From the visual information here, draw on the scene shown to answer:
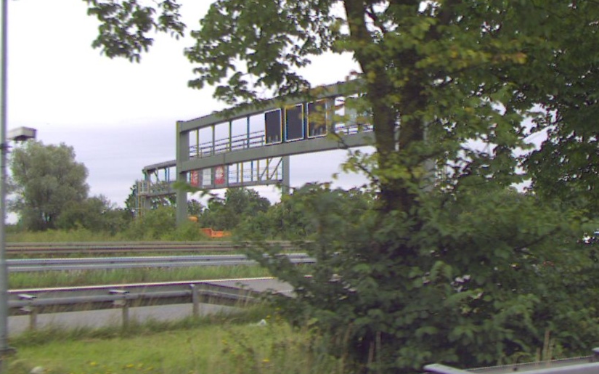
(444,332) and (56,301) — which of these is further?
(56,301)

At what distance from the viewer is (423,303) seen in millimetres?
4971

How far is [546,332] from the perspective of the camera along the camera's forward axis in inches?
199

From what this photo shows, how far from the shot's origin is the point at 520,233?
4863 millimetres

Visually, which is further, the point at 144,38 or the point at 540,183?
the point at 540,183

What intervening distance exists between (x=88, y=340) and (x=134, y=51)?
3.80 meters

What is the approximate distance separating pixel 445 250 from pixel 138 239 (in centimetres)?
3739

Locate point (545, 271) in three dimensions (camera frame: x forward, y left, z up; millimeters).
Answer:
(5386, -1859, -616)

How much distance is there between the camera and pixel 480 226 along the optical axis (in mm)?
4999

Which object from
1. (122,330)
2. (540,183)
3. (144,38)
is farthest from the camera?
(540,183)

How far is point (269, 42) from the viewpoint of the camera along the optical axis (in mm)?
6619

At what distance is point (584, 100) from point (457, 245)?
5791 mm

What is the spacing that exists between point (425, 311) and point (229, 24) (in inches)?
128

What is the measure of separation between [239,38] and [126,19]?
3.71 ft

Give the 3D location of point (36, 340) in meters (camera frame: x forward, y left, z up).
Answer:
(8.95, 3.32, -1.87)

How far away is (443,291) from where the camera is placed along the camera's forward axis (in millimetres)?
4527

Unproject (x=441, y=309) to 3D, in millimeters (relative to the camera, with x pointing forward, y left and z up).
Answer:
(4932, -980, -818)

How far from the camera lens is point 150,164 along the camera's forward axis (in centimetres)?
7030

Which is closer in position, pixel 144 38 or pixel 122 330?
pixel 144 38

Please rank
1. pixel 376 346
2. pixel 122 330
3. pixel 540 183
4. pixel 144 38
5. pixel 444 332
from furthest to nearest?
pixel 540 183
pixel 122 330
pixel 144 38
pixel 376 346
pixel 444 332

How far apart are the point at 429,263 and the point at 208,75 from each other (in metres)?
2.61

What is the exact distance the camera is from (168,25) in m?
7.42

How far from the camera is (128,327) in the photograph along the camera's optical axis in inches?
397
